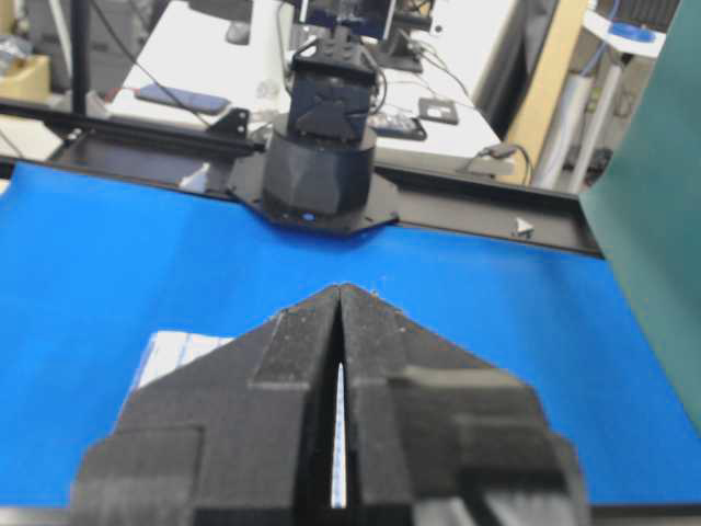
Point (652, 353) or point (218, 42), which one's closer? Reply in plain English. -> Comparing point (218, 42) and point (652, 353), the smaller distance from the camera belongs to point (652, 353).
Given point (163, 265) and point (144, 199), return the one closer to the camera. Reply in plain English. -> Comparing point (163, 265) with point (144, 199), the nearer to the camera is point (163, 265).
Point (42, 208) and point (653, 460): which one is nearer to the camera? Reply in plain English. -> Of the two, point (42, 208) and point (653, 460), the one nearest the camera is point (653, 460).
